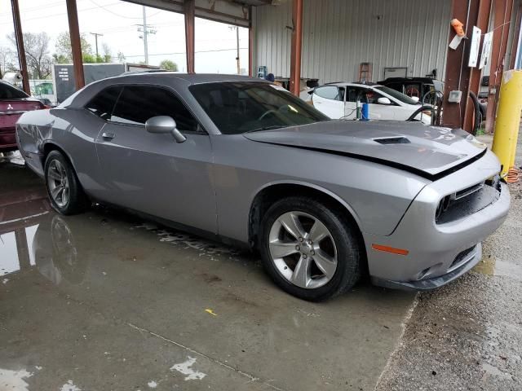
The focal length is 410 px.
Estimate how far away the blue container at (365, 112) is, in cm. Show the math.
Opposite edges: (365, 102), (364, 120)
Actual span ≈ 37.9 cm
Span in pixels = sqrt((365 - 364)^2 + (120 - 102)^2) = 18 px
Distance from the camera = focal length * actual span / span in pixels = 410 * 37.9 / 18 = 863.3 cm
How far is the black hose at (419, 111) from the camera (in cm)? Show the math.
Opposite edges: (406, 119), (435, 110)
Actual span ≈ 43.4 cm
Span in pixels = sqrt((435 - 406)^2 + (119 - 110)^2) = 30 px
Distance from the camera = focal length * actual span / span in pixels = 410 * 43.4 / 30 = 593.1 cm
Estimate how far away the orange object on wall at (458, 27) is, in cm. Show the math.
Opposite edges: (453, 18), (463, 36)
Actual span ≈ 29.2 cm
Span in pixels = sqrt((463 - 453)^2 + (36 - 18)^2) = 21 px
Distance from the camera = focal length * actual span / span in pixels = 410 * 29.2 / 21 = 570.1 cm
